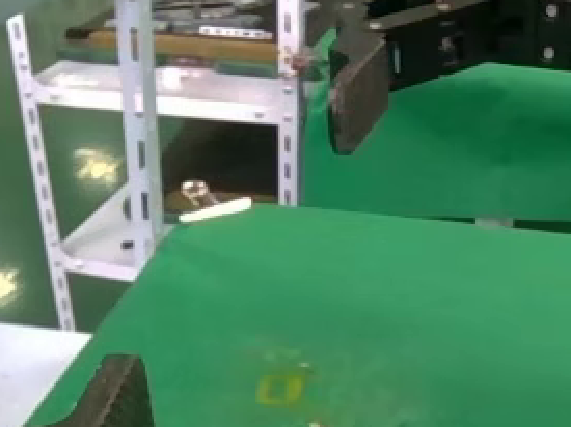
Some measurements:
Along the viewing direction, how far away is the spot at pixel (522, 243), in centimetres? Around 83.3 centimetres.
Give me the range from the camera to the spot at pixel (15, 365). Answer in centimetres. Roughly 82.6 centimetres from the viewpoint.
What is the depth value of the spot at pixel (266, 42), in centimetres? Maybe 143.5 centimetres.
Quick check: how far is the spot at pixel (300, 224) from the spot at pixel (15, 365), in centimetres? Best guess: 28.7 centimetres.
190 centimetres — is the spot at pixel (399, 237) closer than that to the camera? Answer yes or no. Yes
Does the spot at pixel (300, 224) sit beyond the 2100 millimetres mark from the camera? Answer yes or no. No
